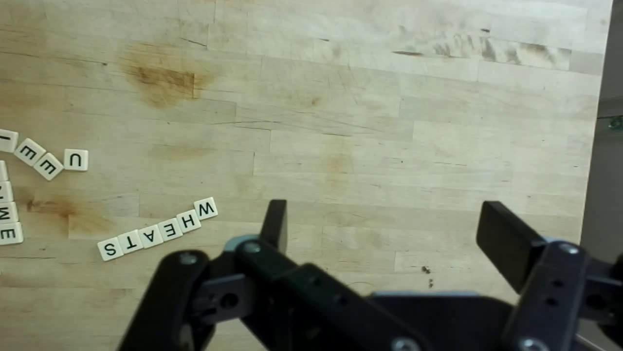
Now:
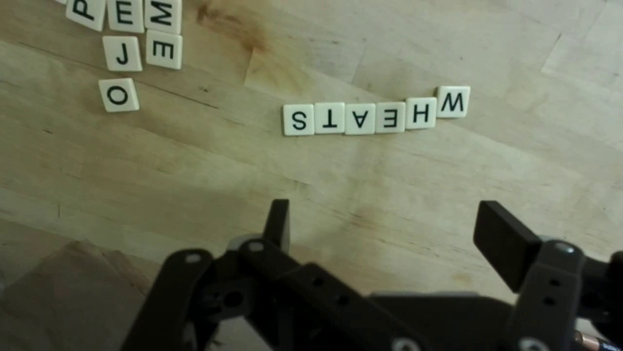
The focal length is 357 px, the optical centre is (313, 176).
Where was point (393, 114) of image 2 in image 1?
[170, 227]
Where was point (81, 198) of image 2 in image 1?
out of view
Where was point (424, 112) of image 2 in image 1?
[190, 219]
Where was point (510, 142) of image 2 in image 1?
[256, 220]
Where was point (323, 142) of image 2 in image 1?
[133, 257]
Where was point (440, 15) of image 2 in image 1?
[178, 164]
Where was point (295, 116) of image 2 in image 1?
[106, 247]
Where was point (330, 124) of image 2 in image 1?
[131, 245]
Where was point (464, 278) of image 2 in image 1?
hidden
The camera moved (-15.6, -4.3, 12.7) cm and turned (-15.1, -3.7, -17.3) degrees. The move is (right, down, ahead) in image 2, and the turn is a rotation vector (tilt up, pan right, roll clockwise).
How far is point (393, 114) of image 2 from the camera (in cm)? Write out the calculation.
Same point in image 1: (170, 227)
Lens distortion: small
With the camera's turn undone = (170, 227) rotated by (15.1, 3.7, 17.3) degrees = (200, 93)
Shift in x = 200 - 393 = -193 px
Pixels from centre = 200 - 313 = -113 px
Depth = (focal length * move right - pixels from centre * move ahead) / shift = (357 * (-15.6) - (-113) * 12.7) / (-193) = (-5569.2 - (-1435.1)) / (-193) = -4134.1 / (-193) = 21.4 cm
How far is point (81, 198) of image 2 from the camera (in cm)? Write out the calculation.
Same point in image 1: out of view, so can't triangulate
Estimated depth ~ 23.4 cm
